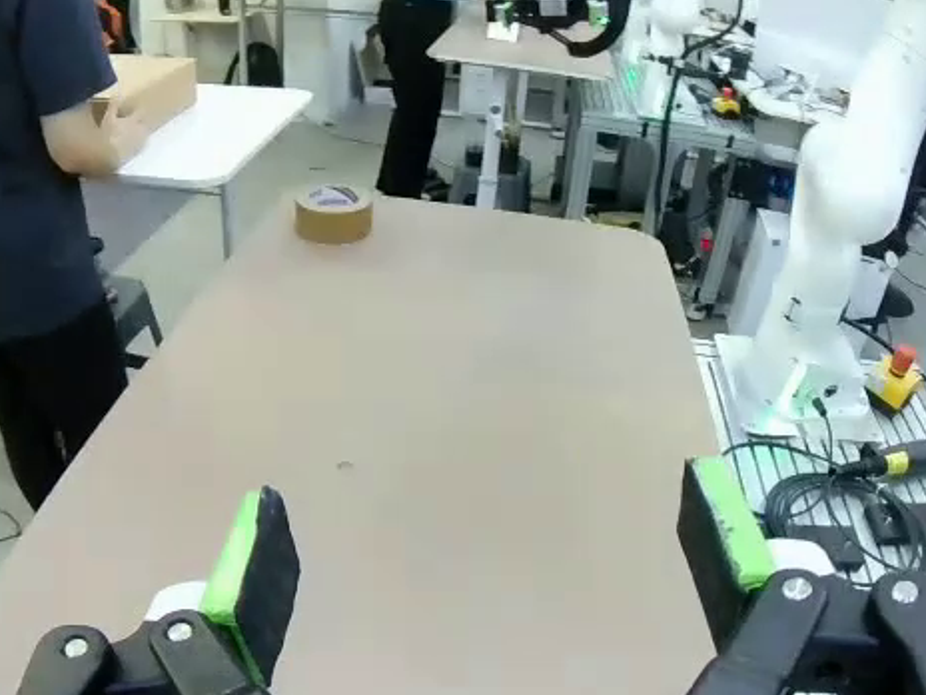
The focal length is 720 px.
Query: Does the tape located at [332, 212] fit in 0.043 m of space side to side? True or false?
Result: false
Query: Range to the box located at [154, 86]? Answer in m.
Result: approximately 1.32 m
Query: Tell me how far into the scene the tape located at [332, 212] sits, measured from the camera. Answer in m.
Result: approximately 0.96 m
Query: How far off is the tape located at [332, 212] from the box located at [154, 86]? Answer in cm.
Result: approximately 63 cm
